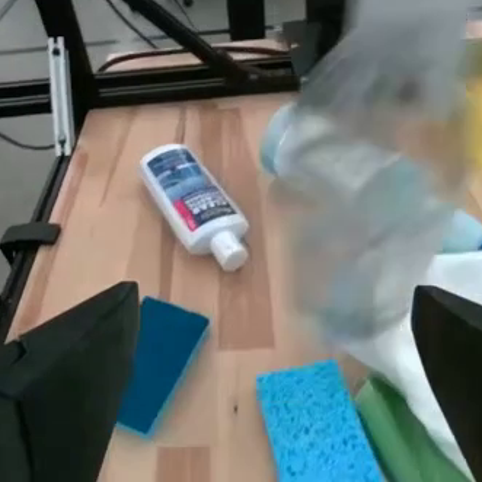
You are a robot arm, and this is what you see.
Input: What is the lateral distance, with direction, from the gripper tips to the light-blue sponge at 322,452, in mm? Reply in plain English.
Output: The horizontal offset in the image from the tool tip to the light-blue sponge at 322,452 is 47 millimetres to the right.
Input: The bottle at 206,219, relative to the gripper: left side or right side? Reply in plain English.
Output: From the hand's current position, the bottle at 206,219 is to the left.
Input: How far past the fingertips, in the pointing direction, is the green cloth at 412,460, in mm? Reply in plain English.
Output: Moving straight along its axis, the tool tip reaches the level of the green cloth at 412,460 after 139 millimetres.
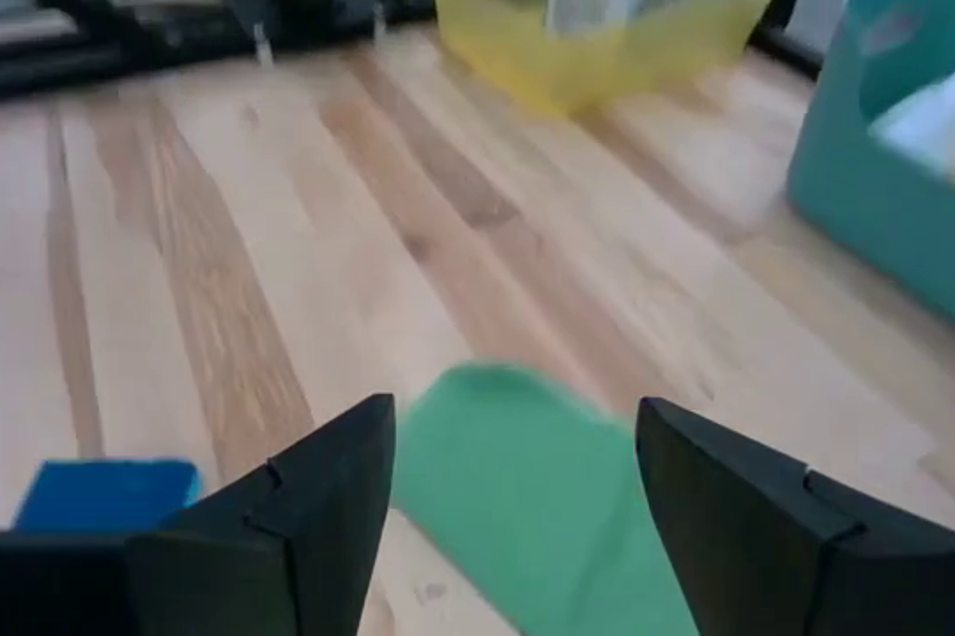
Input: How far past the fingertips, in the pointing direction, is the green cloth at 517,476, in mm? Reply in plain English.
Output: Moving straight along its axis, the tool tip reaches the level of the green cloth at 517,476 after 121 millimetres.
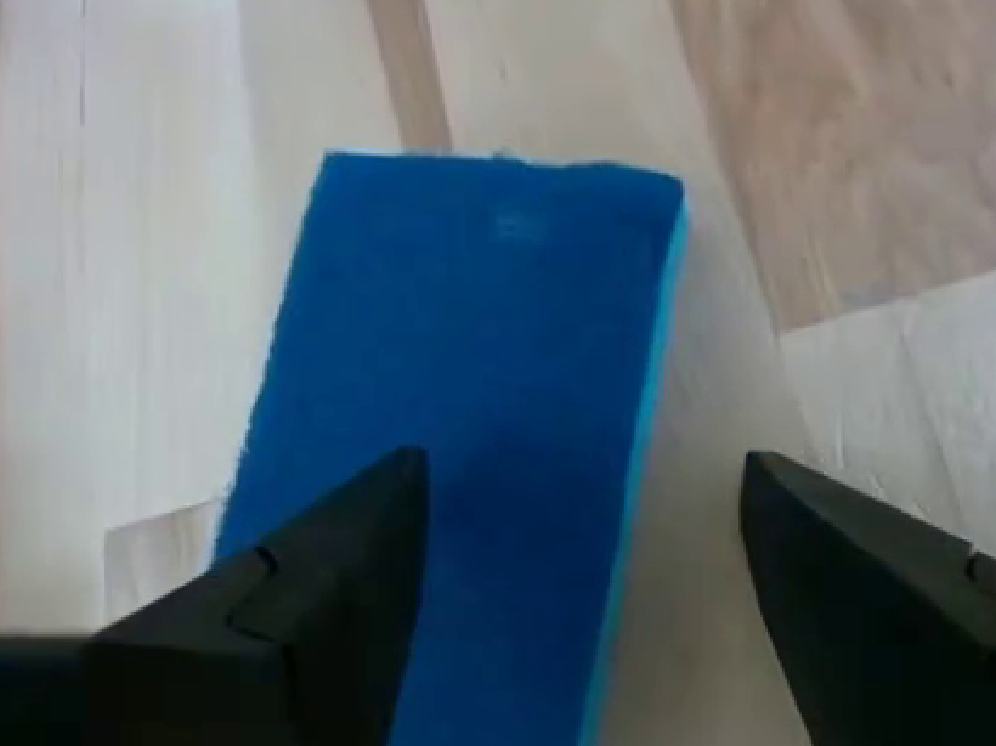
Input: How far past the fingertips, in the pointing direction, is the sponge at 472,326, in mm? Reply in plain English.
Output: Moving straight along its axis, the tool tip reaches the level of the sponge after 19 millimetres.
